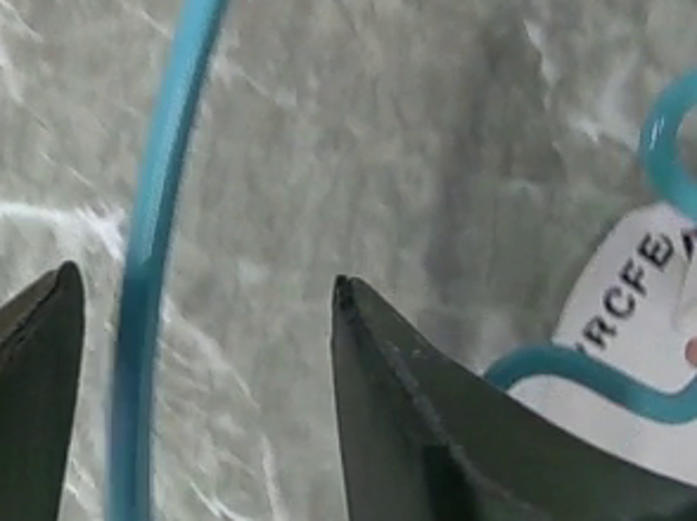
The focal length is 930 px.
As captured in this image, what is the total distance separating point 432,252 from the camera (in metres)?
0.261

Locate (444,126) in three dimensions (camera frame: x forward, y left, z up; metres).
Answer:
(0.261, -0.026, 0.037)

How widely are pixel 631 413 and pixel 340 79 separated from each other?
0.120 meters

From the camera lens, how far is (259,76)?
0.283 meters

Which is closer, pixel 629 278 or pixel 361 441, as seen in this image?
pixel 361 441

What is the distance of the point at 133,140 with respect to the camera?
30.0cm

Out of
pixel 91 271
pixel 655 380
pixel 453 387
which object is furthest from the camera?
pixel 91 271

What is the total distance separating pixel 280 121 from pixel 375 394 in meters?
0.185

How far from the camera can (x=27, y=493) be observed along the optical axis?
11.2 centimetres

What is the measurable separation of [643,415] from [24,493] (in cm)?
16.9

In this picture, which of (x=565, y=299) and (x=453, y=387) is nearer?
(x=453, y=387)

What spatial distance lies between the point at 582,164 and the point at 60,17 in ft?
0.608

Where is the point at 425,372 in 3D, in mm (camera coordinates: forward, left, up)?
(104, -8, -12)

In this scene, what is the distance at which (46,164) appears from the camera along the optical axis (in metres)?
0.313

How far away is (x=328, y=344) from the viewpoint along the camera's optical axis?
27.1cm

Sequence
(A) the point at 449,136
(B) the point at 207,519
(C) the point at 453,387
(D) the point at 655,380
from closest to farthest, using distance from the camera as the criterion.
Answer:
(C) the point at 453,387, (D) the point at 655,380, (A) the point at 449,136, (B) the point at 207,519

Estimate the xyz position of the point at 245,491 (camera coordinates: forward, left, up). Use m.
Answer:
(0.279, 0.031, -0.068)

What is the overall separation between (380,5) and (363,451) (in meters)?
0.181

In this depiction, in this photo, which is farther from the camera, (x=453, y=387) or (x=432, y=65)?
(x=432, y=65)

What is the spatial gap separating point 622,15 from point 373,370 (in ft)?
0.557

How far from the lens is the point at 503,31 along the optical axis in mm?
256

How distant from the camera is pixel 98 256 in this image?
0.303 m

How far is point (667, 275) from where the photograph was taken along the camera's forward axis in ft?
0.782
